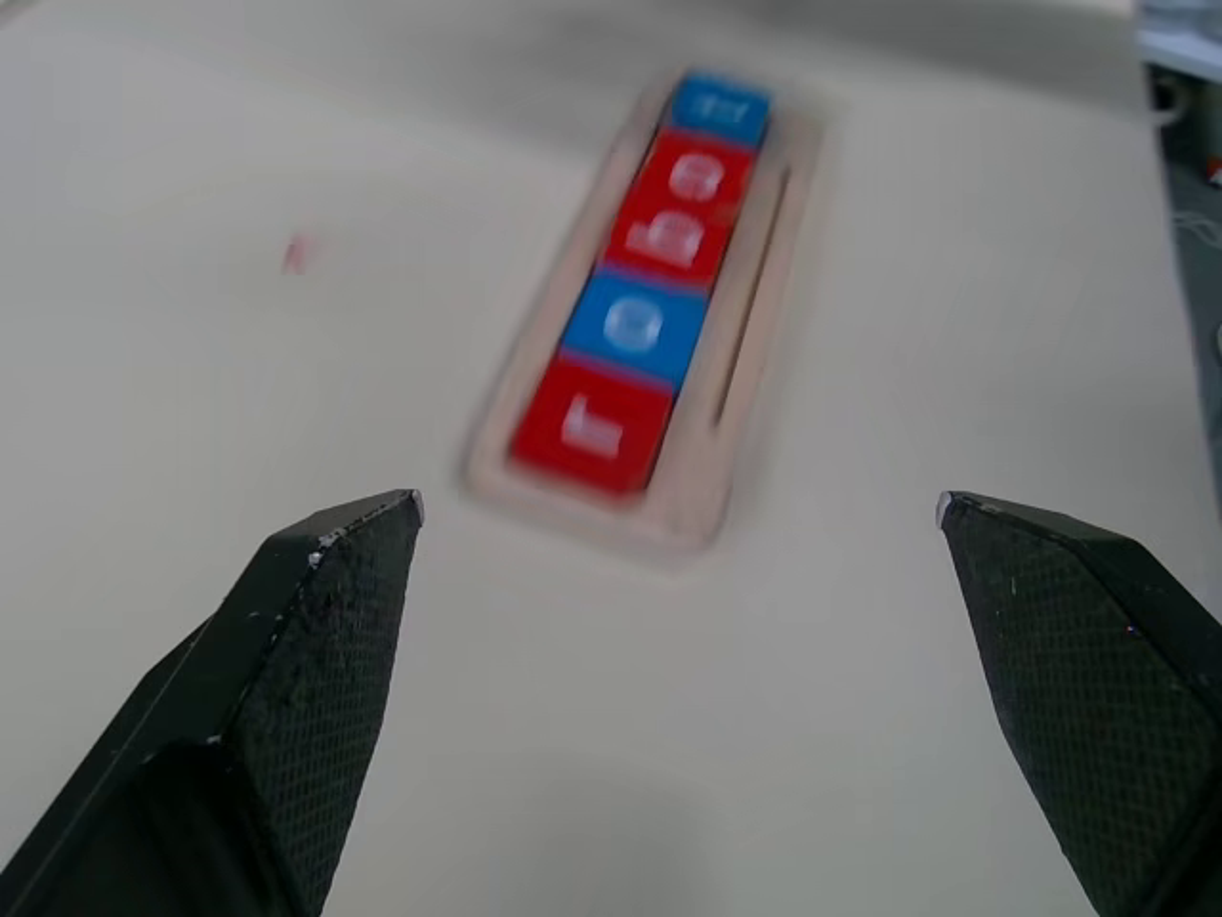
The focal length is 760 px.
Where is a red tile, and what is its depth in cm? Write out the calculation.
Pixel: (592, 428)
Edge pixels: (531, 405), (658, 447)
Size in the image = √((658 - 531)² + (447 - 405)²) = 134 px
Actual size ≈ 3.0 cm
Depth = focal length × actual size / size in the image = 760 × 3.0 / 134 = 17.0 cm
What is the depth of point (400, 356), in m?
0.181
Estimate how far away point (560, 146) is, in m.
0.226
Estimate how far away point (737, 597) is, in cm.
16.3
